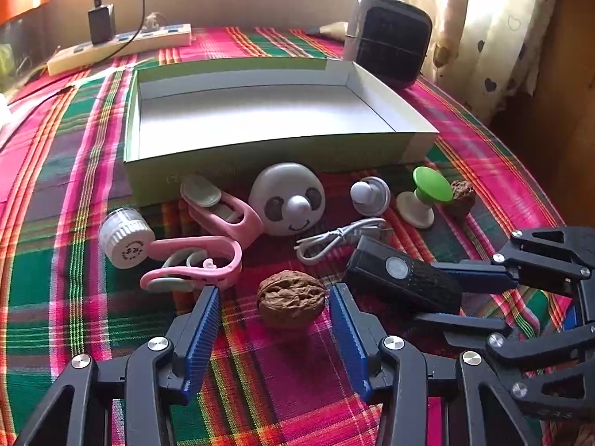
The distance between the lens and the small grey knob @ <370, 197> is 16 centimeters.
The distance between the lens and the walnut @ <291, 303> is 11 centimeters.
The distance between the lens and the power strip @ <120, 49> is 31 centimeters.
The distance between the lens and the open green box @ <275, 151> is 16 centimeters.
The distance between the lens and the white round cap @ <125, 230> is 11 centimeters.
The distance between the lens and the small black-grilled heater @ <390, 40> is 28 centimeters.
